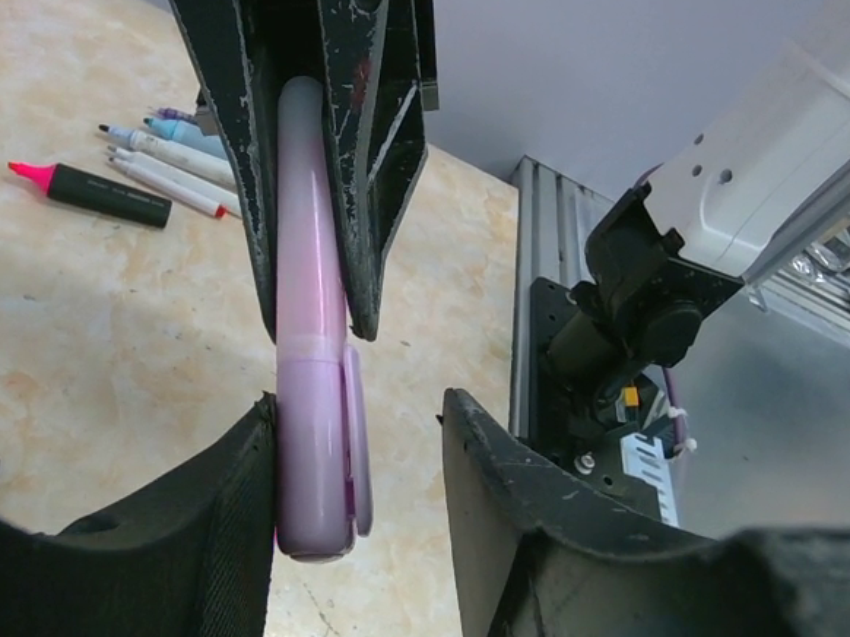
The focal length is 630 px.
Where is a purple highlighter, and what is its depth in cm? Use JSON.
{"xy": [323, 447], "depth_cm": 12.9}
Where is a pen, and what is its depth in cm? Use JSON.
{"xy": [75, 187], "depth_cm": 39.3}
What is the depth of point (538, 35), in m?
0.62
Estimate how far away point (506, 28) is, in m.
0.62
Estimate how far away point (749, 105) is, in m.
0.33
